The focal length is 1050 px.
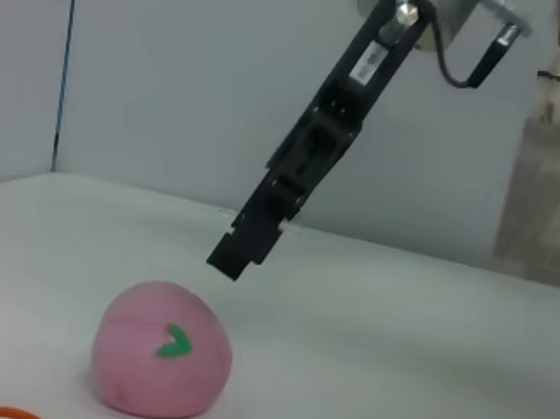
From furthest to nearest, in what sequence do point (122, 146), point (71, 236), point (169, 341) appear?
1. point (122, 146)
2. point (71, 236)
3. point (169, 341)

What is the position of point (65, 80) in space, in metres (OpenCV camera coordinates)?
(-0.172, -0.104, 0.844)

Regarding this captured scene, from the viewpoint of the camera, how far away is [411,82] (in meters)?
0.778

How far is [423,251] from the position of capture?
80.3 centimetres

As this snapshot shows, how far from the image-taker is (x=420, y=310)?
654 mm

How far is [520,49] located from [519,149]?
72 millimetres

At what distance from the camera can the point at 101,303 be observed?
573 millimetres

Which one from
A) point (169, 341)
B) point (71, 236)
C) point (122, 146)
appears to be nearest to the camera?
point (169, 341)

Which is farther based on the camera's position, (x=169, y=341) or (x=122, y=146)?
(x=122, y=146)

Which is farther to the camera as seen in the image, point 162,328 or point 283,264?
point 283,264

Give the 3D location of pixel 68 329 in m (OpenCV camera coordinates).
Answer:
(-0.107, 0.061, 0.527)

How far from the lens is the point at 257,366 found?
1.708ft

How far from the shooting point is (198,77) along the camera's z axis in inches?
32.21

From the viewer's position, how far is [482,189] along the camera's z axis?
783mm

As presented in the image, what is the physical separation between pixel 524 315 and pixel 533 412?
0.168 meters

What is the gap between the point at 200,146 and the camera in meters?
0.831

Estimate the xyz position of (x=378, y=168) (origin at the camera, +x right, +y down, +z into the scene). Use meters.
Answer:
(0.074, -0.031, 0.798)

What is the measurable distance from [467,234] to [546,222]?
237.5 centimetres

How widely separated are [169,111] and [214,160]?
2.06 inches

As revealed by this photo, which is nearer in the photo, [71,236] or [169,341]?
[169,341]

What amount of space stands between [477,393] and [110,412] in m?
0.193

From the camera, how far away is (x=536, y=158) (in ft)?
12.035

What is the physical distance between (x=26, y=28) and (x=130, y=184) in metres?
0.151
